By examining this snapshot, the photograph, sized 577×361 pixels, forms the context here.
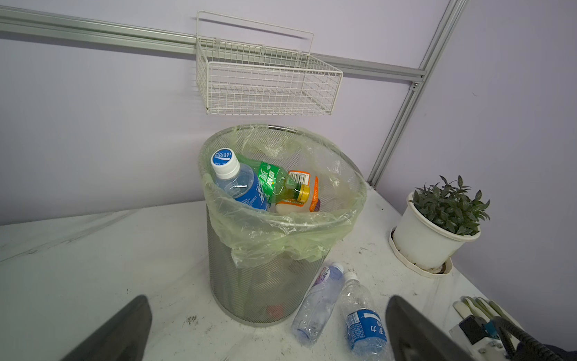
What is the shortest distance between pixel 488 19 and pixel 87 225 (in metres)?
1.114

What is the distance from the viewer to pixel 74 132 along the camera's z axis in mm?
457

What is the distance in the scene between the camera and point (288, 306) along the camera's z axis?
0.427 metres

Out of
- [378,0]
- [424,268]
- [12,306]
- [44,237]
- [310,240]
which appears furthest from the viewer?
[424,268]

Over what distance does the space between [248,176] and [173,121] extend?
345mm

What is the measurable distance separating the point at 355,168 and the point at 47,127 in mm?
607

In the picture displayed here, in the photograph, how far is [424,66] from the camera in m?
0.767

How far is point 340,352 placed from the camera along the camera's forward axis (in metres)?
0.448

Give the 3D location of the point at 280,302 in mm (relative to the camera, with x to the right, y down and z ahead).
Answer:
(-16, 195, 402)

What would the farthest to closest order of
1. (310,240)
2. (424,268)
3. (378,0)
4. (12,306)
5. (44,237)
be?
(424,268) → (378,0) → (44,237) → (12,306) → (310,240)

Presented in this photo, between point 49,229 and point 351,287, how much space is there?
68.5 centimetres

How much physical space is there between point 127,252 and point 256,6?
0.567 meters

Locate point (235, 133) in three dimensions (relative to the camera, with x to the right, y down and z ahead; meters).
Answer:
(-0.100, -0.082, 0.428)

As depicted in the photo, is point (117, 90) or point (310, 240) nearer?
point (310, 240)

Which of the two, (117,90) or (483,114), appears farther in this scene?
(483,114)

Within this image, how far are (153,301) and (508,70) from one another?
0.948 metres

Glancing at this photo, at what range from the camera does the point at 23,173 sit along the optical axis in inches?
17.87

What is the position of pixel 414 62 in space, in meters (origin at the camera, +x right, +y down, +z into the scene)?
(0.390, -0.346, 0.756)

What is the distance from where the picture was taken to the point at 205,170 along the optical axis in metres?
0.307

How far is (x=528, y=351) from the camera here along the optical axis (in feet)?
0.896

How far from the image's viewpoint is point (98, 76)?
425mm

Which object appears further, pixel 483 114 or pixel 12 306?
pixel 483 114

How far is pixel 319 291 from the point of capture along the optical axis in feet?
1.562
